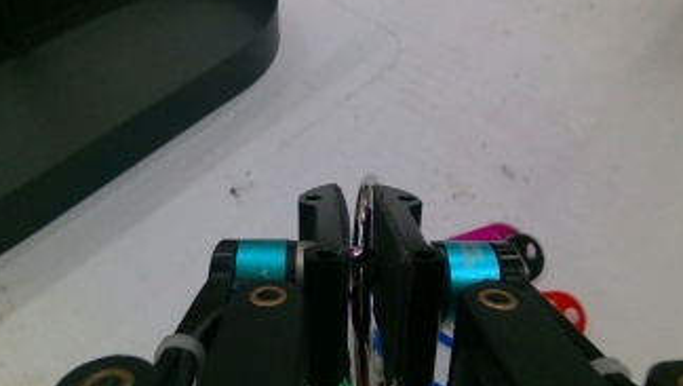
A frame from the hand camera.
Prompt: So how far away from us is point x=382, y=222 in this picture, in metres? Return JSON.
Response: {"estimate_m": 0.097}

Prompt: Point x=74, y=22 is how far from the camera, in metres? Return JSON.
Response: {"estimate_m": 0.308}

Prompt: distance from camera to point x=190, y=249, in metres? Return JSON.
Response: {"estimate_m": 0.213}

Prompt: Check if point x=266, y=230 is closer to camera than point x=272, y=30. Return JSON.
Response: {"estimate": true}

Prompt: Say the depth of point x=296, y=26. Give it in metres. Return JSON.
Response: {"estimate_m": 0.322}

